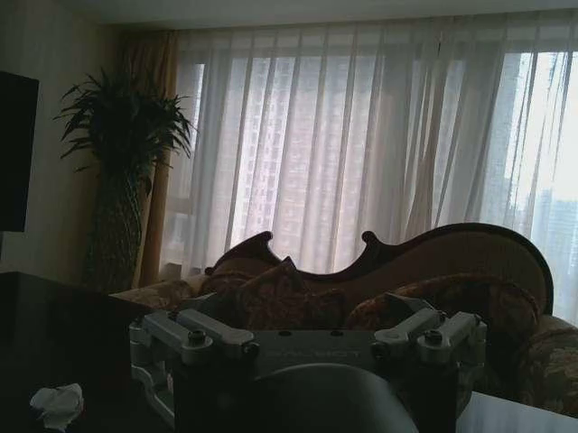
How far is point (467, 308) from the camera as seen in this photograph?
1.338 m

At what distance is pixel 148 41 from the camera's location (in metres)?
2.760

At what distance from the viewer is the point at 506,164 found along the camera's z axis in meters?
2.104

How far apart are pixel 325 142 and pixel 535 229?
4.525 ft

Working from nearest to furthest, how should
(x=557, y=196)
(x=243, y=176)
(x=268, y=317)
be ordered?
(x=268, y=317)
(x=557, y=196)
(x=243, y=176)

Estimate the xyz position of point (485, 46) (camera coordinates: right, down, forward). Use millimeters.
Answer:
(1231, -1064, 2150)

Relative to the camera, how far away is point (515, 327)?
1.276 metres

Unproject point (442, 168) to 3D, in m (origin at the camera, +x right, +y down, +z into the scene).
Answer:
(0.986, -0.321, 2.210)

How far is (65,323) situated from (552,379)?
1.253 meters

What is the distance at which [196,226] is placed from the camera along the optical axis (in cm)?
277.0

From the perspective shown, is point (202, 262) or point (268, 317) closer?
point (268, 317)

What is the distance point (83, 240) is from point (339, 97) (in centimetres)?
227.5

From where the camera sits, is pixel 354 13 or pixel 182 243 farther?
pixel 182 243

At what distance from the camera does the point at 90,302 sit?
2.264ft

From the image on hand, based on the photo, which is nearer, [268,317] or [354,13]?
[268,317]

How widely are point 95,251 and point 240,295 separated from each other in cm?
137.1

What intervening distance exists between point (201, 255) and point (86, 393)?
240.0cm

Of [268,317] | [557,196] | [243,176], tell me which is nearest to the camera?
[268,317]

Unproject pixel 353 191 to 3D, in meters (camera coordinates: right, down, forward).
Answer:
(0.460, -0.185, 2.375)

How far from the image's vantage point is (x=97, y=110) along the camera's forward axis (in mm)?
1991

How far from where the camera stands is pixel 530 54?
2.073 m

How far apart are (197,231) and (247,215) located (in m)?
0.453

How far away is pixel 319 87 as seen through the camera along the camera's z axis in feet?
8.073
